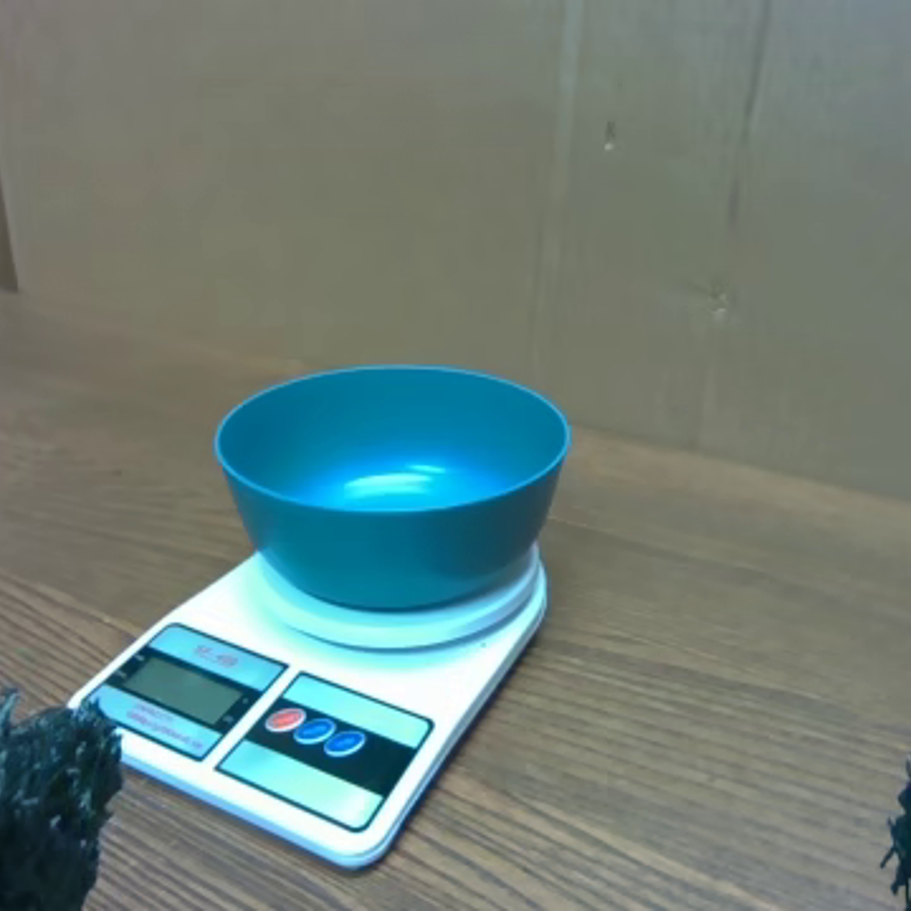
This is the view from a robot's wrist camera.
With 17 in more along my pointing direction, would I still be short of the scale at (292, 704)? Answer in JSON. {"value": false}
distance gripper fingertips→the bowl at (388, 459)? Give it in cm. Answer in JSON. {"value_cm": 38.4}
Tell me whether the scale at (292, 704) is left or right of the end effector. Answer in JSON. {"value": "left"}
